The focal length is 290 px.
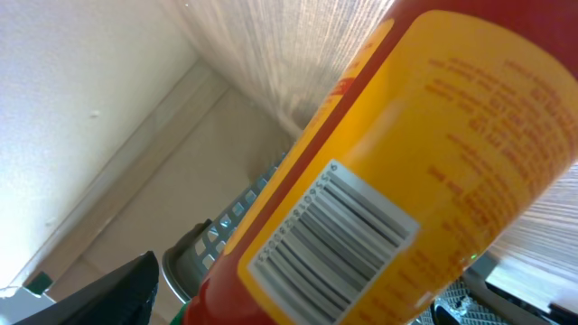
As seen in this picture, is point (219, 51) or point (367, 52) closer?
point (367, 52)

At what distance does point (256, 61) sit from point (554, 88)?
37.2cm

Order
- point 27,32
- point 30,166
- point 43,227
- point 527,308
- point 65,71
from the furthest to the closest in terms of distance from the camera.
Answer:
1. point 43,227
2. point 30,166
3. point 65,71
4. point 527,308
5. point 27,32

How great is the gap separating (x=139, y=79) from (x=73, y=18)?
0.216 metres

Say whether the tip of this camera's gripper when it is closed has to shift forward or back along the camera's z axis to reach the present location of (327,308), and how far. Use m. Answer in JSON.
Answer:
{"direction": "back", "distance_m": 0.041}

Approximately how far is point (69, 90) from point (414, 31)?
1.949 feet

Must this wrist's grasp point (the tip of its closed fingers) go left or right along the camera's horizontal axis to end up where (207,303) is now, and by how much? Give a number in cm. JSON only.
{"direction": "left", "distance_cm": 1.7}

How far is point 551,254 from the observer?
244 millimetres

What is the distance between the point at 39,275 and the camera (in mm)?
763

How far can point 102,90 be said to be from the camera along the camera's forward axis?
1.829 ft

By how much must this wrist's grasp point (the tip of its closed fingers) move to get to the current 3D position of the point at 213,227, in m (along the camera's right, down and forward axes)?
(-0.094, 0.051, 0.284)

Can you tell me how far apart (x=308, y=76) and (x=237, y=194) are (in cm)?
52.3

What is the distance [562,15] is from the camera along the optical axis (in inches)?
1.95

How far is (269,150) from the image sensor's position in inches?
30.35

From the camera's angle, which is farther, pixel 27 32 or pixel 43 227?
pixel 43 227

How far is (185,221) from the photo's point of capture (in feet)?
2.506

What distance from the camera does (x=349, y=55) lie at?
20.6cm

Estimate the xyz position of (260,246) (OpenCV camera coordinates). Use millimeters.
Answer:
(-5, 17, 60)

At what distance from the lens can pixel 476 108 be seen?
0.166 feet

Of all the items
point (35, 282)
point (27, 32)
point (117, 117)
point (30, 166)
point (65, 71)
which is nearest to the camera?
point (27, 32)

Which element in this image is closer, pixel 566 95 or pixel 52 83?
pixel 566 95

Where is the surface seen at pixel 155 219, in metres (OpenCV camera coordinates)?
(-0.340, 0.152, 0.762)

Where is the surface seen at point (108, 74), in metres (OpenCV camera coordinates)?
(-0.332, -0.163, 0.544)

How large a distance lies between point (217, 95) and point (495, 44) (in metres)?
0.760

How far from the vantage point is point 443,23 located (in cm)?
5.3

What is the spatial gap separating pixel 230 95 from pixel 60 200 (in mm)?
474

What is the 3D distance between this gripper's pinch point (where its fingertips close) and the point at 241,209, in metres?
0.291
